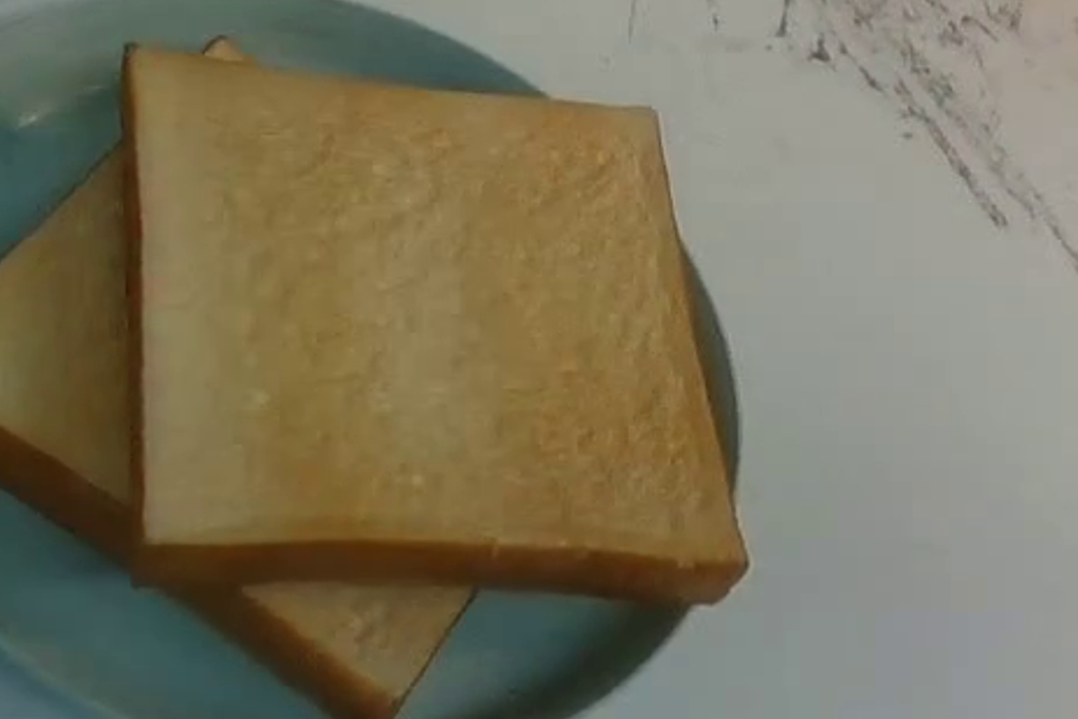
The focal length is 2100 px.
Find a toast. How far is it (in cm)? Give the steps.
Pixel: (424, 385)
Edges: (137, 316), (696, 334)
Size in the image = √((696 - 137)² + (334 - 316)²) = 559 px
Physical size ≈ 11.5 cm
Depth = focal length · physical size / size in the image = 2100 · 11.5 / 559 = 43.2 cm
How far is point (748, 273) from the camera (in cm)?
48.9
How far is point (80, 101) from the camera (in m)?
0.456
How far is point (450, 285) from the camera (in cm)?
41.5
